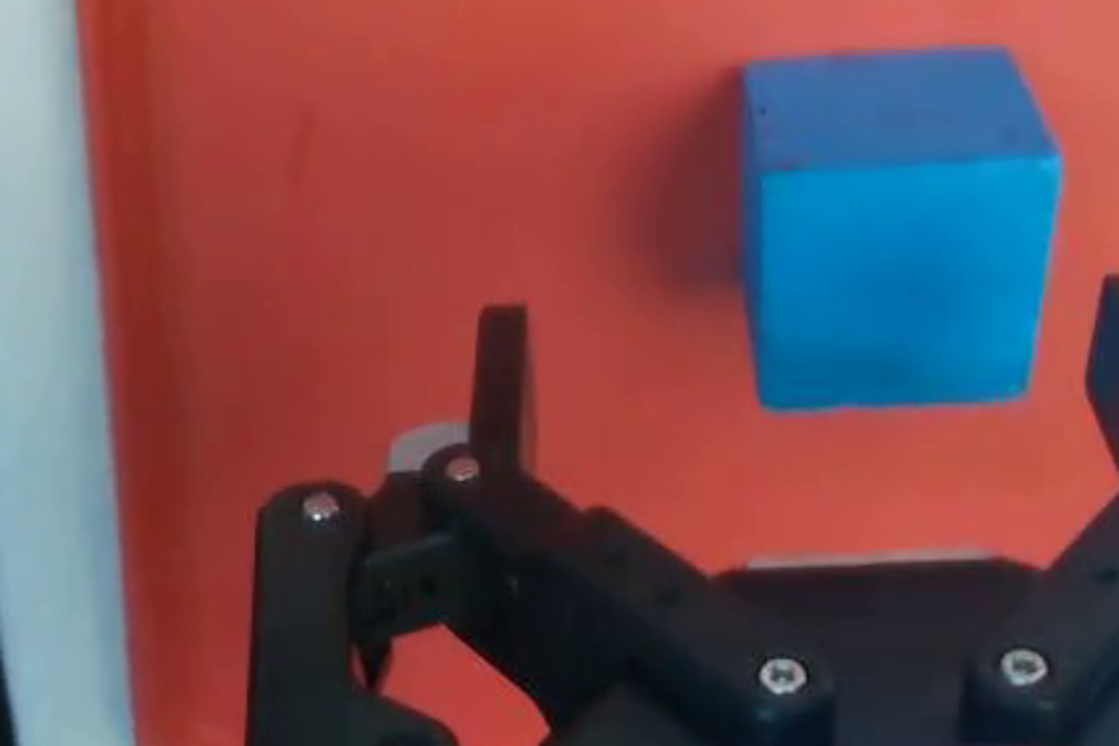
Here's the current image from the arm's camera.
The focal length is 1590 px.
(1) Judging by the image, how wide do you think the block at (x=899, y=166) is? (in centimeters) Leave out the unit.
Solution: 5
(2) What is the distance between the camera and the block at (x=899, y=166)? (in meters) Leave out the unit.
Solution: 0.26
